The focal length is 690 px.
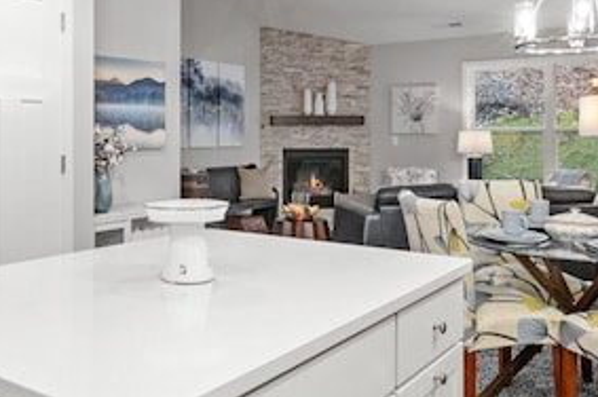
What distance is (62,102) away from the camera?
11.2 ft

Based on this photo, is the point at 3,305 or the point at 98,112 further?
the point at 98,112

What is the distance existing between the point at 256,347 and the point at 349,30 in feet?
24.2

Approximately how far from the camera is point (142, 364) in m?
1.10

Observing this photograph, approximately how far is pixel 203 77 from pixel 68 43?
3396mm

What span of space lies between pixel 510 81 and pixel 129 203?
548cm

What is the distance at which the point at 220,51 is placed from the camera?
706 cm

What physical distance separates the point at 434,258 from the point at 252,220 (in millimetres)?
4198

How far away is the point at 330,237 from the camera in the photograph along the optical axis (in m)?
6.72

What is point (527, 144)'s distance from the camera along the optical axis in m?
8.10

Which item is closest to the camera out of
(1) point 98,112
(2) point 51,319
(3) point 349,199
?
(2) point 51,319

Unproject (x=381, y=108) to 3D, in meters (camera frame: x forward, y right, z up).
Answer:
(8.93, 1.03, 1.17)

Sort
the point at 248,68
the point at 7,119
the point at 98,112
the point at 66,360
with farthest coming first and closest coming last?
the point at 248,68 → the point at 98,112 → the point at 7,119 → the point at 66,360

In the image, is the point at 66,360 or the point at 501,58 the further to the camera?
the point at 501,58

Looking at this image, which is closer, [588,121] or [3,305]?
[3,305]

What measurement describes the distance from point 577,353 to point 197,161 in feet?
14.8

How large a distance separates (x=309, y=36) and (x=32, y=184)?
5508 mm

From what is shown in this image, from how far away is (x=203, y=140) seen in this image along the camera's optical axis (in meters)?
6.76

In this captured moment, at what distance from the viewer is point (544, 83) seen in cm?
794

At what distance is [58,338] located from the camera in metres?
1.22

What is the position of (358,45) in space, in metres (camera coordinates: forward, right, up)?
(8.85, 0.74, 1.98)

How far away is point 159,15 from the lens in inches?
162

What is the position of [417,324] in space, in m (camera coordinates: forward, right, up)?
(1.72, 0.27, -0.29)
